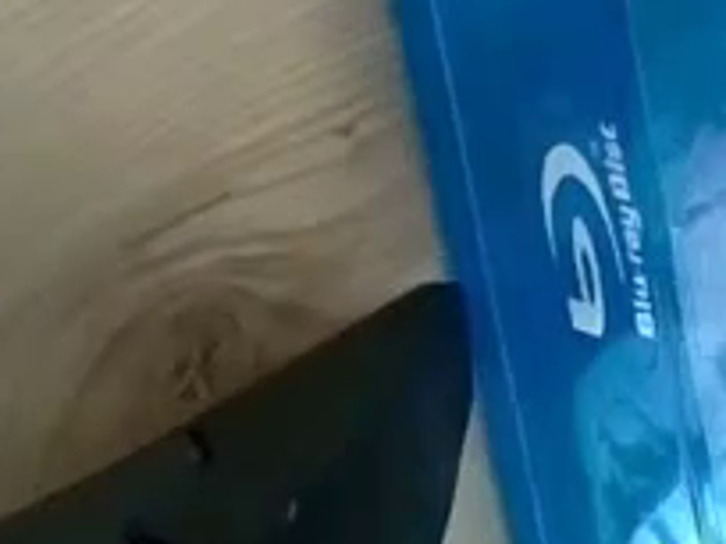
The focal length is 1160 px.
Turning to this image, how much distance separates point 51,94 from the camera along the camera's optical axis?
86mm

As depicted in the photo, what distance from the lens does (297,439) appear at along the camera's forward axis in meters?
0.078

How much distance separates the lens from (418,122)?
0.102 m

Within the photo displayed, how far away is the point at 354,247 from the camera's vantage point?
0.100 meters

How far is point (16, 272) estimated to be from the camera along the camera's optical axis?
3.43 inches

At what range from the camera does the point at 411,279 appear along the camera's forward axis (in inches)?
4.10

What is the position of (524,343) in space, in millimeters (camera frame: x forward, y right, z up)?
(105, 15, -6)

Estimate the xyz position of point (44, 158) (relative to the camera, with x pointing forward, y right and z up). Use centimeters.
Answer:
(8.7, -2.1, 0.8)

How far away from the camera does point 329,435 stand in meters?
0.079

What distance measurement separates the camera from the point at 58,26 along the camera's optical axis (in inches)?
3.39

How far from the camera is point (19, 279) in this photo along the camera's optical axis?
0.087m
